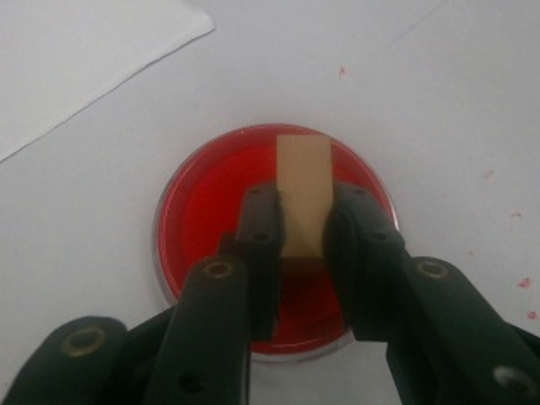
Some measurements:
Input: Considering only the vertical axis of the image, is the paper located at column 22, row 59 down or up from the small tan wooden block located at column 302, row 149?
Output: up
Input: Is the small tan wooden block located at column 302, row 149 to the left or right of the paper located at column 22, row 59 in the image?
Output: right
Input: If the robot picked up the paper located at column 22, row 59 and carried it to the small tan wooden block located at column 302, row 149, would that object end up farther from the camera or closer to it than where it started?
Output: closer
